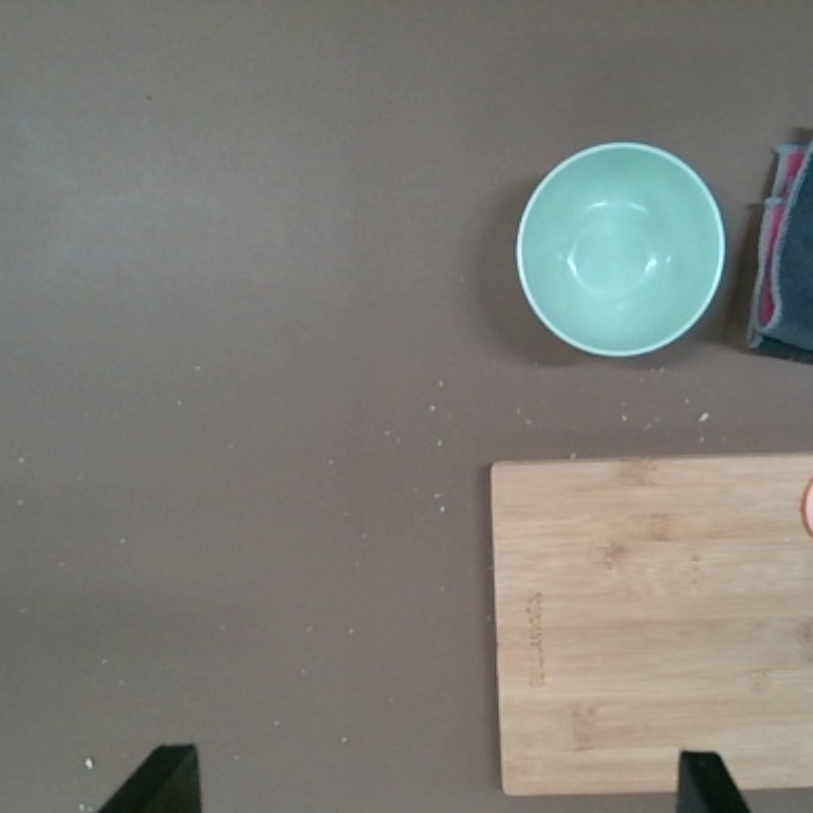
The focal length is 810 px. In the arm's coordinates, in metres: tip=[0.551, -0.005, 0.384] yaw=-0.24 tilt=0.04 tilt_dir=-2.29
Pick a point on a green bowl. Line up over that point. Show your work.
Green bowl: at (623, 246)
Going straight down, the gripper lands at: (489, 478)
Gap right in the image ≈ 0.085 m
Gap up in the image ≈ 0.145 m
Image right, in the arm's axes = (cos(yaw), sin(yaw)) = (cos(-0.24), sin(-0.24)) = (0.971, -0.238)
Image up, in the arm's axes = (-sin(yaw), cos(yaw)) = (0.238, 0.971)
Move = gap right × image right + gap up × image up = 0.085 × (0.971, -0.238) + 0.145 × (0.238, 0.971) = (0.117, 0.121) m
Goal = tip + move = (0.551, -0.005) + (0.117, 0.121) = (0.668, 0.116) m
Distance to move = √(0.117² + 0.121²) = 0.168 m
Already lined up (within 0.02 m)? 0.168 ≥ 0.02, so no
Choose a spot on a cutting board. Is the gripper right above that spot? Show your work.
Cutting board: at (665, 585)
Going straight down, the gripper lands at: (489, 478)
Gap right in the image ≈ 0.116 m
Gap up in the image ≈ -0.075 m
Image right, in the arm's axes = (cos(yaw), sin(yaw)) = (cos(-0.24), sin(-0.24)) = (0.971, -0.238)
Image up, in the arm's axes = (-sin(yaw), cos(yaw)) = (0.238, 0.971)
Move = gap right × image right + gap up × image up = 0.116 × (0.971, -0.238) + (-0.075) × (0.238, 0.971) = (0.095, -0.100) m
Goal = tip + move = (0.551, -0.005) + (0.095, -0.100) = (0.646, -0.105) m
Distance to move = √(0.095² + (-0.100)²) = 0.138 m
Lined up (within 0.02 m)? 0.138 ≥ 0.02, so no
